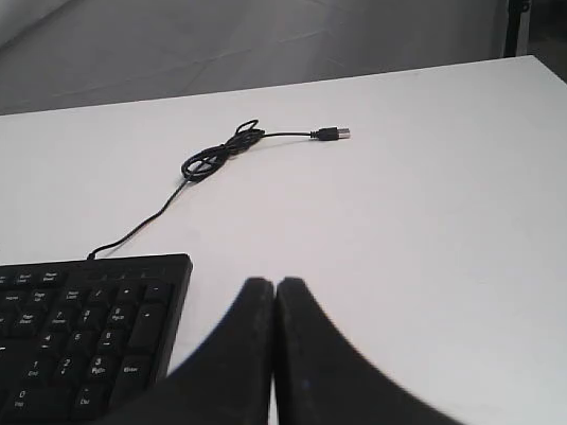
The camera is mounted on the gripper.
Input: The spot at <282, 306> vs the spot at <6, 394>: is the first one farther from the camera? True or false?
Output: false
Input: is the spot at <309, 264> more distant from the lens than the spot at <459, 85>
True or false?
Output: false
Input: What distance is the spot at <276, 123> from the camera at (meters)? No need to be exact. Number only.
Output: 0.59
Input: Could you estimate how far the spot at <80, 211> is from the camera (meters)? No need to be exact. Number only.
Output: 0.49
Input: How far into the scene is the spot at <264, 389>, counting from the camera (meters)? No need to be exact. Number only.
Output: 0.08
